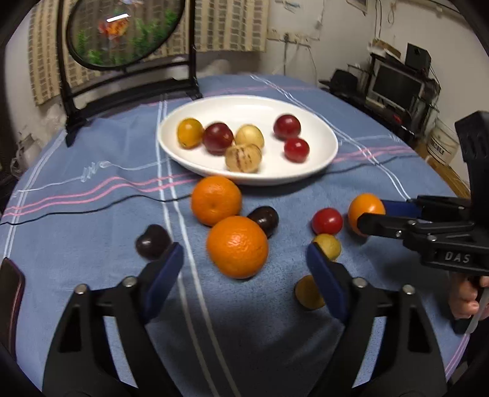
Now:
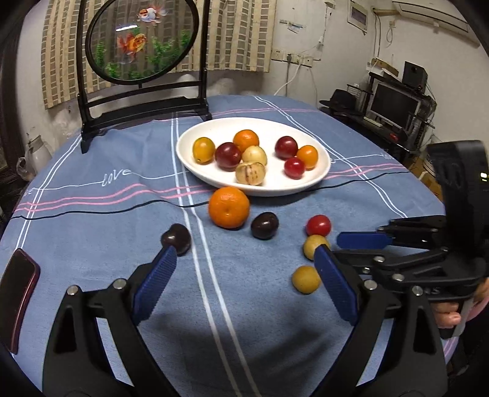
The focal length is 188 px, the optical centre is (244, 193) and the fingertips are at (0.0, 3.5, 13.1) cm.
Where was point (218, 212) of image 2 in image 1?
[203, 208]
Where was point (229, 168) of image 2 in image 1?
[219, 151]
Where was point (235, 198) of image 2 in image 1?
[222, 190]
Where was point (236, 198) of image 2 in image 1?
[223, 190]
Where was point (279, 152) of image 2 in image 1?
[278, 132]
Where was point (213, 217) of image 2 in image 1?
[197, 214]
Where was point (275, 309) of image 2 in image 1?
[273, 329]
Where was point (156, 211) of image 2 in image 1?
[133, 209]
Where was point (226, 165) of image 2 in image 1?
[215, 149]
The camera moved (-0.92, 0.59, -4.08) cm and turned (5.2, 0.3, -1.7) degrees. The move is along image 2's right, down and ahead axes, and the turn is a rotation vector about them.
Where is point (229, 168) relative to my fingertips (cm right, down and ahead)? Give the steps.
Same point in image 1: (219, 151)
Lens distortion: small
Without the rotation = (219, 151) rotated by (-5.2, -0.3, 1.7) degrees = (219, 168)
Disparity in x = 219 - 229 = -10 px
Pixels from centre = 219 - 244 = -25 px
Depth = (focal length * move right - pixels from centre * move ahead) / disparity = (188 * (-0.92) - (-25) * (-4.08)) / (-10) = (-172.96 - 102) / (-10) = -274.96 / (-10) = 27.5 cm
Right of the camera = (x - centre x) * depth / focal length = (229 - 244) * 27.5 / 188 = -2.2 cm
Down from the camera = (y - centre y) * depth / focal length = (168 - 193) * 27.5 / 188 = -3.7 cm
Offset = (right, down, depth) - fingertips = (-2.2, -3.7, 27.5) - (0.0, 3.5, 13.1) = (-2.2, -7.2, 14.4) cm
Between the fingers? no
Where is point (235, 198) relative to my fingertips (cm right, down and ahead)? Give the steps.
Same point in image 1: (222, 190)
Lens distortion: small
Without the rotation = (222, 190) rotated by (-5.2, -0.3, 1.7) degrees = (221, 206)
Disparity in x = 221 - 235 = -14 px
Pixels from centre = 221 - 244 = -23 px
Depth = (focal length * move right - pixels from centre * move ahead) / disparity = (188 * (-0.92) - (-23) * (-4.08)) / (-14) = (-172.96 - 93.84) / (-14) = -266.8 / (-14) = 19.1 cm
Right of the camera = (x - centre x) * depth / focal length = (235 - 244) * 19.1 / 188 = -0.9 cm
Down from the camera = (y - centre y) * depth / focal length = (198 - 193) * 19.1 / 188 = 0.5 cm
Offset = (right, down, depth) - fingertips = (-0.9, 0.5, 19.1) - (0.0, 3.5, 13.1) = (-0.9, -3.0, 6.0) cm
Between the fingers? no
